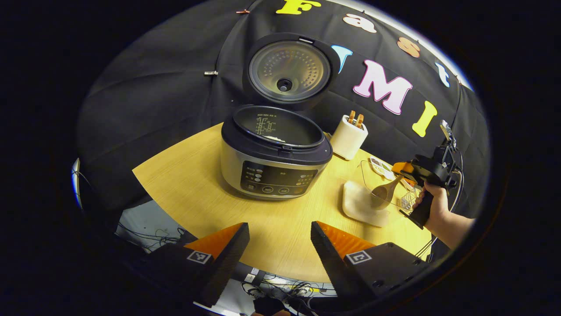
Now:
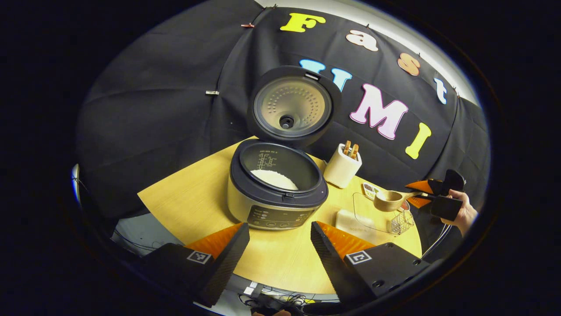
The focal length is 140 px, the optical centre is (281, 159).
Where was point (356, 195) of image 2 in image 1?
[364, 166]
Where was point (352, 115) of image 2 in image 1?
[355, 88]
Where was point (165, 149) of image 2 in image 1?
[165, 131]
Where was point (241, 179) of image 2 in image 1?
[232, 134]
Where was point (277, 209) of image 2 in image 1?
[272, 166]
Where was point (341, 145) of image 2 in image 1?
[345, 116]
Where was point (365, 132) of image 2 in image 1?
[369, 106]
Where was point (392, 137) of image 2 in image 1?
[397, 112]
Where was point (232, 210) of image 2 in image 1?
[225, 176]
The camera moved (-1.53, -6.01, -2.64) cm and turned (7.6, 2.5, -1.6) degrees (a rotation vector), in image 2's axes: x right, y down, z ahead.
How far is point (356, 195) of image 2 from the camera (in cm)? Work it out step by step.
Match in image 1: (364, 166)
Lens distortion: too large to triangulate
Estimated depth ~ 56.6 cm
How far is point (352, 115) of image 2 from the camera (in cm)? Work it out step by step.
Match in image 1: (355, 88)
Lens distortion: too large to triangulate
Estimated depth ~ 70.8 cm
